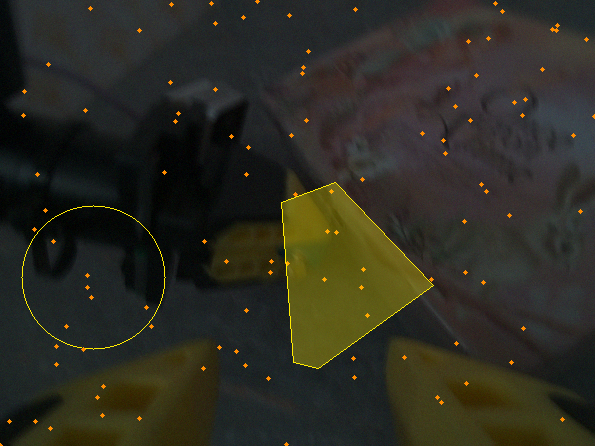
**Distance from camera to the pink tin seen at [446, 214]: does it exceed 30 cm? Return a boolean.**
False

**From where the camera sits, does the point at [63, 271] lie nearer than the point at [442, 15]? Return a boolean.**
True

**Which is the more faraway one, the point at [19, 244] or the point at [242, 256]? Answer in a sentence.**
It's the point at [19, 244].

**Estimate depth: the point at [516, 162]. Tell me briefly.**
Close to 17 cm.

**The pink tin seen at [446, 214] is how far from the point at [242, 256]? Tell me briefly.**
Best guess: 10 cm.

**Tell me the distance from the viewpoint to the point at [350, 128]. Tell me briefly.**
Estimated at 22 cm.

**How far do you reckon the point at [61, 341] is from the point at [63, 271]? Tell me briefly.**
Straight line: 17 cm.

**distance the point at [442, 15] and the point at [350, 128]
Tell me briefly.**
13 cm

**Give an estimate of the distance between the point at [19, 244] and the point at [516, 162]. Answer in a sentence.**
I get 47 cm.

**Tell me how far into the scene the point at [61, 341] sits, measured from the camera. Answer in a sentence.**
I'd say 30 cm.

